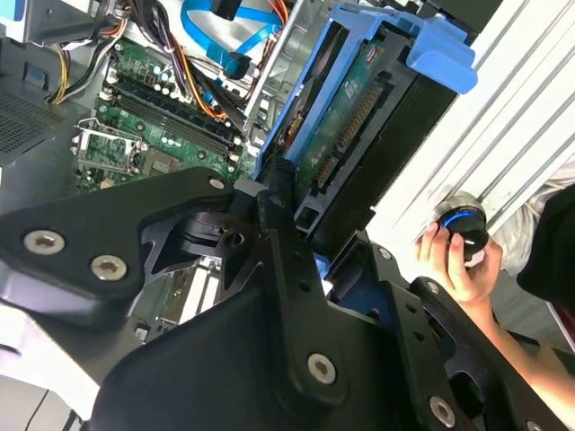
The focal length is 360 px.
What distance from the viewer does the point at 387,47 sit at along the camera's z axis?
10.5 cm

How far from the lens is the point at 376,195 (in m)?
0.123

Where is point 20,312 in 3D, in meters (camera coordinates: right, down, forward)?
(-0.046, 0.017, 0.061)

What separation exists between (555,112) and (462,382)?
441 mm

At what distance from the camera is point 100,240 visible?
0.071 meters

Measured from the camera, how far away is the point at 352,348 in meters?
0.079

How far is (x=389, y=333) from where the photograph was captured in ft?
0.283

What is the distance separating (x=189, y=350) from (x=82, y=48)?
1.349 ft

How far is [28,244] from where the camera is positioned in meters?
0.062

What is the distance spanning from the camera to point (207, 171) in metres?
0.115

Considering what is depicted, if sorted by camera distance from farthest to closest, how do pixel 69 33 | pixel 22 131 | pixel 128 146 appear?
pixel 128 146, pixel 22 131, pixel 69 33

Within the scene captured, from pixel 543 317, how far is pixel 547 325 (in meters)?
0.076

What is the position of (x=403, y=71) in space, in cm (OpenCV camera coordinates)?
(3.4, -4.1, 10.1)

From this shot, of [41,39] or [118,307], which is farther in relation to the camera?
[41,39]

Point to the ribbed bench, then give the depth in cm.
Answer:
(503, 118), 41.3 cm

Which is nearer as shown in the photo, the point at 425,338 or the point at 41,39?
the point at 425,338

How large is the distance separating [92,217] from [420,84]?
92 millimetres

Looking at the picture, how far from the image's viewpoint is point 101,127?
403 mm
